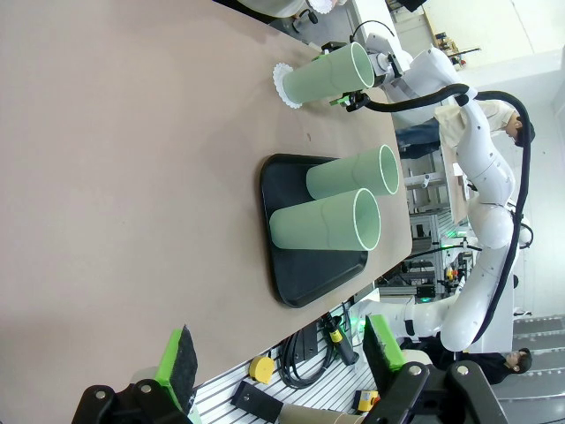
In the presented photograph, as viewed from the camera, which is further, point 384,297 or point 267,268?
point 384,297

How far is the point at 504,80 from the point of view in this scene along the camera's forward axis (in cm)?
272.5

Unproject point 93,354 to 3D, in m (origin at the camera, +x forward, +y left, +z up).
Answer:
(0.276, 0.200, -0.150)

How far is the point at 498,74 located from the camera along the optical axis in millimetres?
2760

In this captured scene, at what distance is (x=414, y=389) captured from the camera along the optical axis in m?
0.082

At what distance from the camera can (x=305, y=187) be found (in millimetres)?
601

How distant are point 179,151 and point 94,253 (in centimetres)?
17.2

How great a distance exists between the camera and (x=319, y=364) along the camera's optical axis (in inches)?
32.32

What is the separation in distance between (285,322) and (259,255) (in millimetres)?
128

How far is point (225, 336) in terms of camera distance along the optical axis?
41.8 centimetres

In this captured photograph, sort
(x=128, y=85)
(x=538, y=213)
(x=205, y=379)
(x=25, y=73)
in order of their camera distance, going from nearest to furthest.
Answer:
(x=25, y=73)
(x=128, y=85)
(x=205, y=379)
(x=538, y=213)

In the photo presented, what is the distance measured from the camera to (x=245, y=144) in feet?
1.618

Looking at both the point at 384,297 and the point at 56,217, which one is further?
the point at 384,297

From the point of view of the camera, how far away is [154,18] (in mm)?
374

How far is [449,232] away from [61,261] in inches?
113.68

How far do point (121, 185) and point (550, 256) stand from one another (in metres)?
5.699

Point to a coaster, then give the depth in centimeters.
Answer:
[278,79], 57.5 centimeters

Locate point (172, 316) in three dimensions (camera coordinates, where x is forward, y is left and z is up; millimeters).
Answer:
(361, 132, -125)
